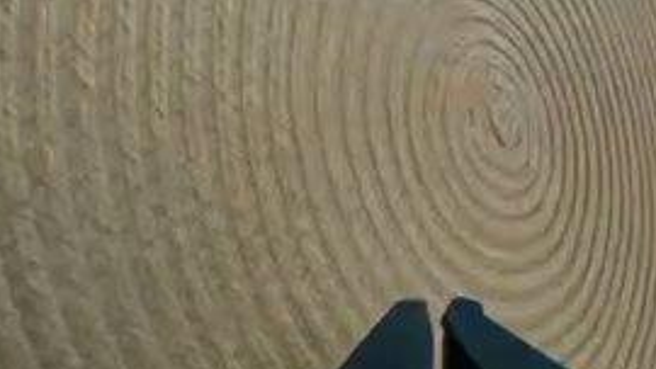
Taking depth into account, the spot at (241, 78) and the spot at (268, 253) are 3 centimeters apart.
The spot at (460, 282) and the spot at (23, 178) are 8 centimeters apart.
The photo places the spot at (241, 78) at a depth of 12 centimeters.
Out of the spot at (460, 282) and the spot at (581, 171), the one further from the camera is the spot at (581, 171).
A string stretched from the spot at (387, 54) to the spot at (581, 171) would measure 7 centimeters.
